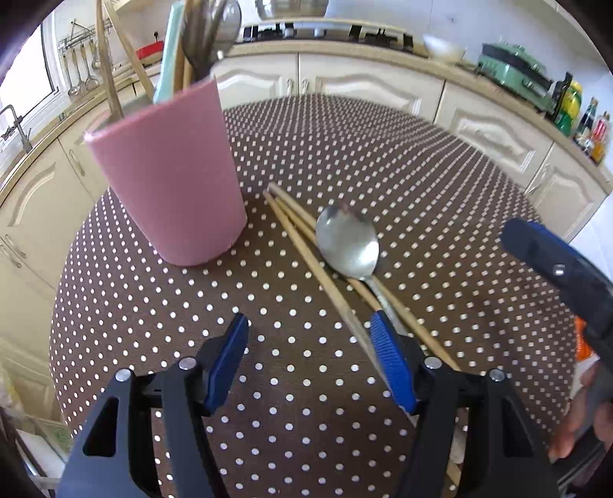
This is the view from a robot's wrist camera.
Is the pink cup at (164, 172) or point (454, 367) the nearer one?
pink cup at (164, 172)
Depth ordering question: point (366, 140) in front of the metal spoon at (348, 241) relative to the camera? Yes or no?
No
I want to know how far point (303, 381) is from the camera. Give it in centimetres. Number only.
12.0
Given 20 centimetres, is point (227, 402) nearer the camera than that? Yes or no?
Yes
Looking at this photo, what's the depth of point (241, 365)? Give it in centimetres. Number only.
12.4
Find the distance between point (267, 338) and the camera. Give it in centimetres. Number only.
13.4
